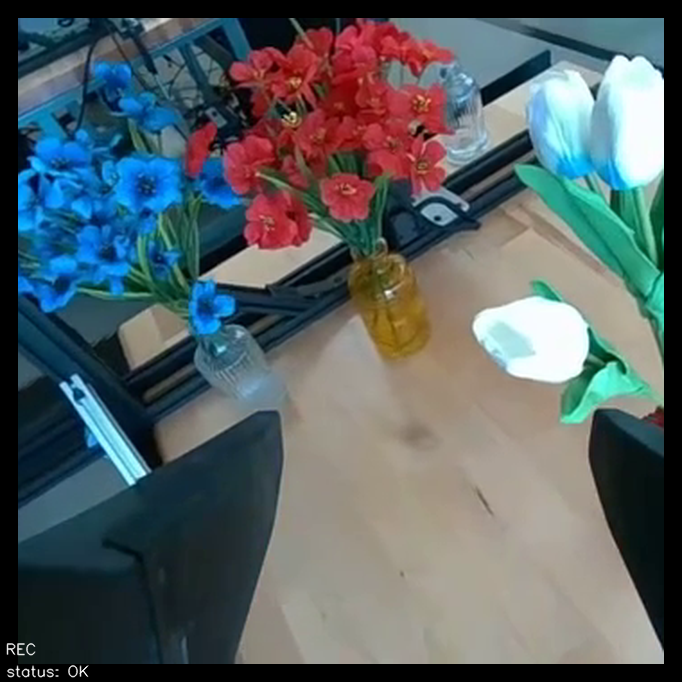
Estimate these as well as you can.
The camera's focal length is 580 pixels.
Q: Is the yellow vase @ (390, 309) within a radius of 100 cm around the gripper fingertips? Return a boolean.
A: true
